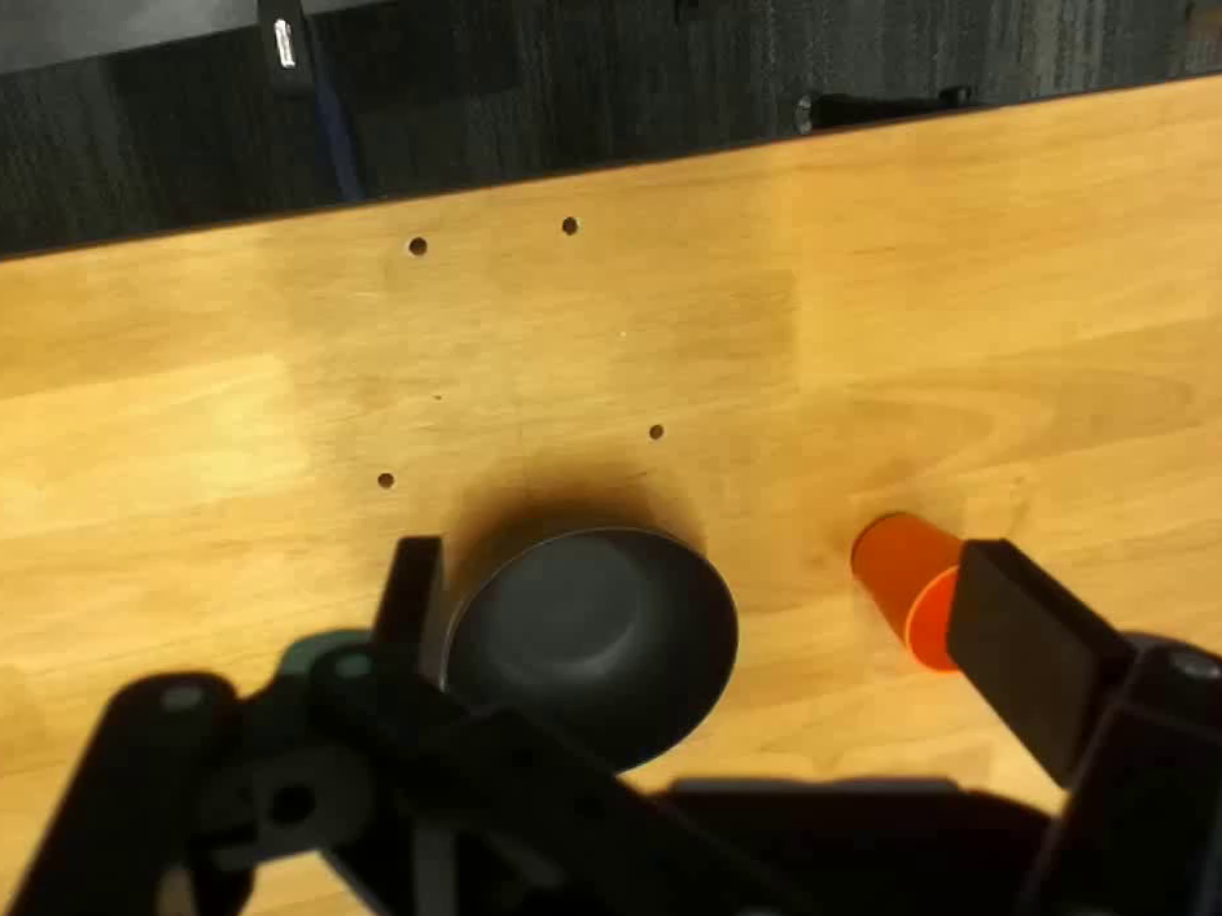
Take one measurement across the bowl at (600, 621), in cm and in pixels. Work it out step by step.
True size: about 16.0 cm
Edge pixels: (488, 580), (722, 692)
Size in pixels = sqrt((722 - 488)^2 + (692 - 580)^2) = 259 px
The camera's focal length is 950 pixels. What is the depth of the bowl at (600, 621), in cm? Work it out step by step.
Distance from the camera = focal length * true size / size in pixels = 950 * 16.0 / 259 = 58.7 cm
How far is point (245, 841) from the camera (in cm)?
11.2
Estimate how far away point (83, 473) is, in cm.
51.5
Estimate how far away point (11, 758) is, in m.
0.580
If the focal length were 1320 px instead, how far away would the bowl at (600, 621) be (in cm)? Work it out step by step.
Distance from the camera = focal length * true size / size in pixels = 1320 * 16.0 / 259 = 81.5 cm
